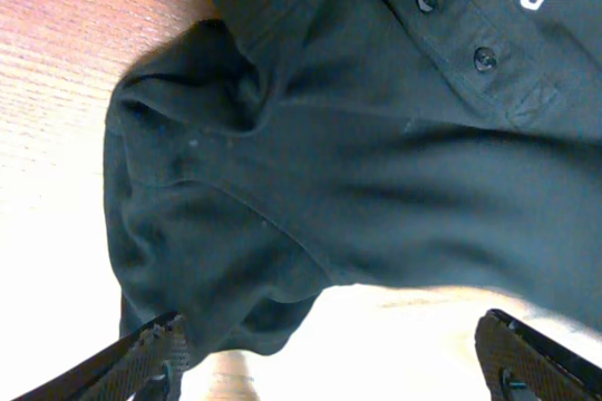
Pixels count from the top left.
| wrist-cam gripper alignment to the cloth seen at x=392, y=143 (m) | right 0.034, up 0.011 |
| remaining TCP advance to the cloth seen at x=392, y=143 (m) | 0.129 |
